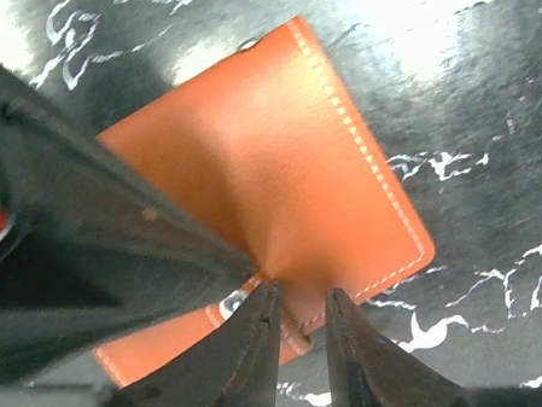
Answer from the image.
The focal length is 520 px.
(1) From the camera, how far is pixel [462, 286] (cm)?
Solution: Around 16.2 cm.
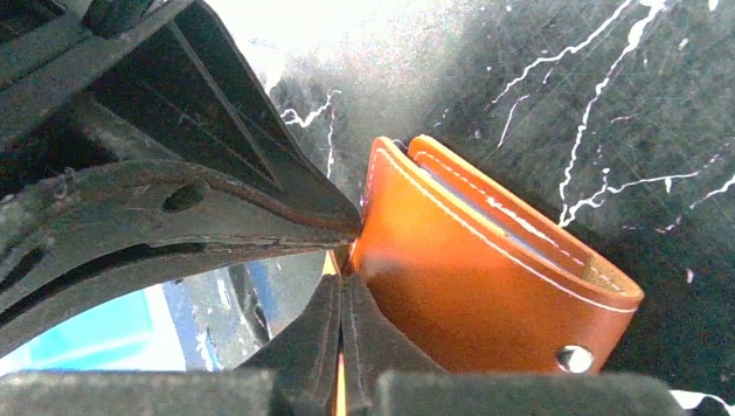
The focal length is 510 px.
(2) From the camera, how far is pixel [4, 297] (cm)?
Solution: Around 6.1 cm.
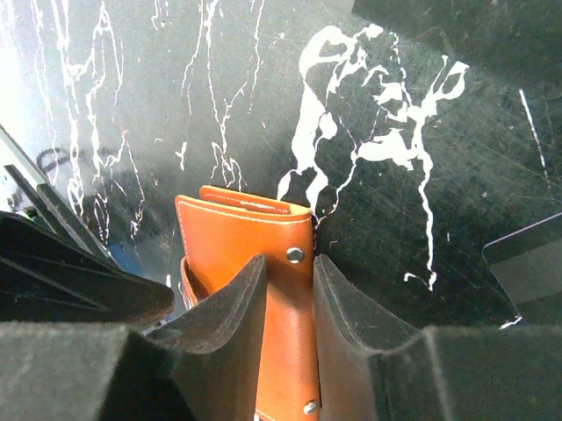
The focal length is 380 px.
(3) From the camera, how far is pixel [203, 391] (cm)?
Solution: Around 5.4 cm.
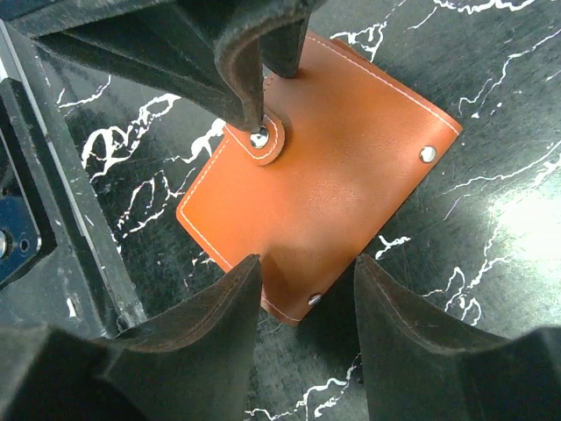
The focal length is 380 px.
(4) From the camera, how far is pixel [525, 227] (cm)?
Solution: Around 13.2 cm.
